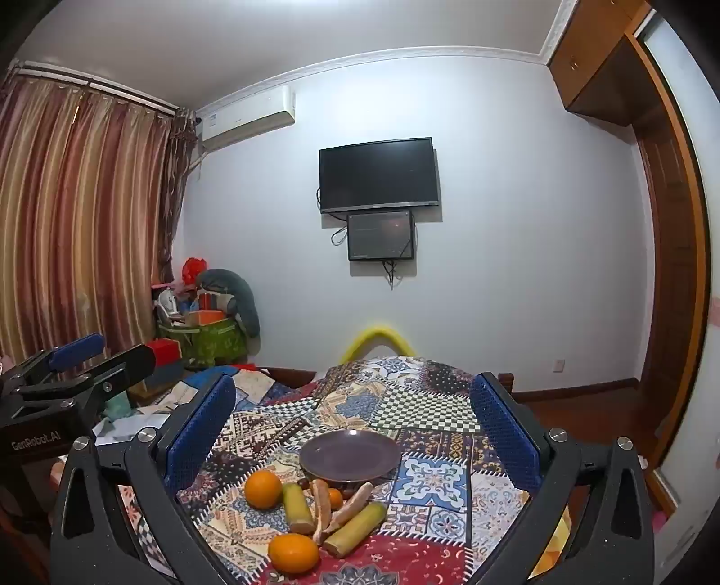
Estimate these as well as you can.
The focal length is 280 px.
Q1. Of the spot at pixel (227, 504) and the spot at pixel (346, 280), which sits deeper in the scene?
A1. The spot at pixel (346, 280)

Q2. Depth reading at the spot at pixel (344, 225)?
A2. Approximately 1.73 meters

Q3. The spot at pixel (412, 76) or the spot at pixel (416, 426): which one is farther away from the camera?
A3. The spot at pixel (412, 76)

